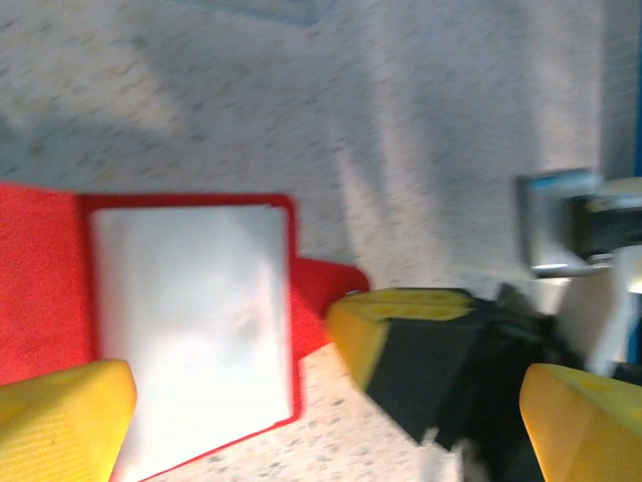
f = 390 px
What's the depth to the spot at pixel [77, 63]?
[A] 0.8 inches [B] 1.5 inches [C] 2.7 inches [D] 5.1 inches
[D] 5.1 inches
Is it the spot at pixel [390, 310] or the spot at pixel [556, 176] that's farther from the camera?
[A] the spot at pixel [556, 176] [B] the spot at pixel [390, 310]
[B] the spot at pixel [390, 310]
What depth does the camera see the holder at [191, 321] at?
[A] 13.3 inches [B] 29.0 inches [C] 2.8 inches [D] 6.1 inches
[D] 6.1 inches
Camera distance of the spot at pixel [617, 408]?
[A] 0.6 inches [B] 2.7 inches [C] 1.2 inches
[B] 2.7 inches
Give me the depth of the spot at pixel [380, 183].
[A] 4.5 inches [B] 8.5 inches
[B] 8.5 inches
Distance between the spot at pixel [556, 176] and the holder at [191, 321] please
[A] 5.9 inches [B] 11.9 inches
[A] 5.9 inches
The spot at pixel [309, 86] is how far from the camera?
[A] 7.3 inches [B] 15.5 inches [C] 32.7 inches
[A] 7.3 inches
